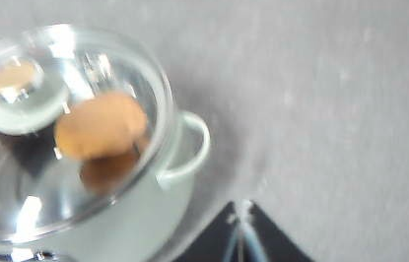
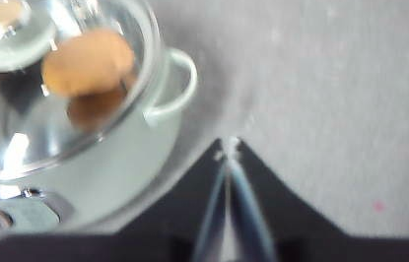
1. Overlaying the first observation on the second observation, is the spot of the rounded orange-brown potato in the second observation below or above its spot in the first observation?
above
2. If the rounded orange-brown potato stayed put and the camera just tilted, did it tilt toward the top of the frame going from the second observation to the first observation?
yes
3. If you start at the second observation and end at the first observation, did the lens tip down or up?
up
